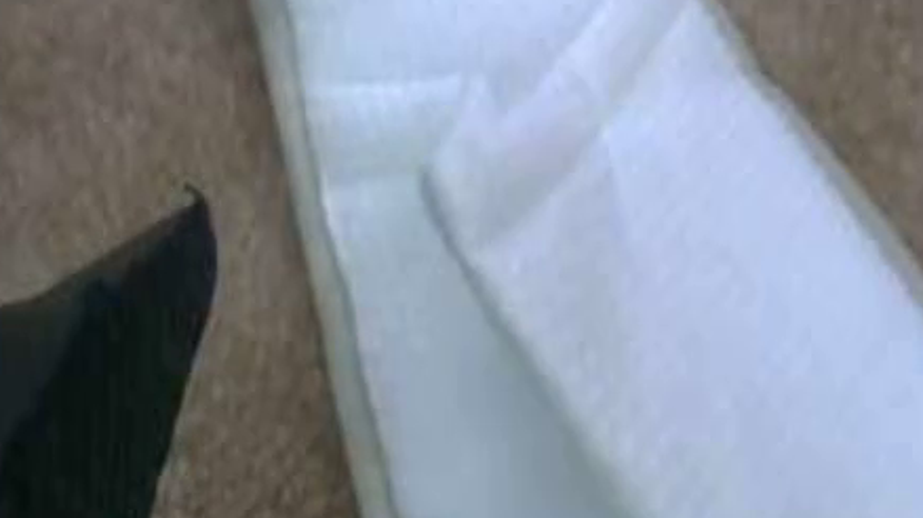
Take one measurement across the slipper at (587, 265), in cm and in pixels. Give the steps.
Real size ~ 9.8 cm
Opposite edges: (327, 358), (845, 173)
Size in pixels = sqrt((845 - 327)**2 + (358 - 173)**2) = 550 px
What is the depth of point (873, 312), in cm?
17.0
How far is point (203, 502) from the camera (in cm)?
18.4
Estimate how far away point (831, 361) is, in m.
0.167
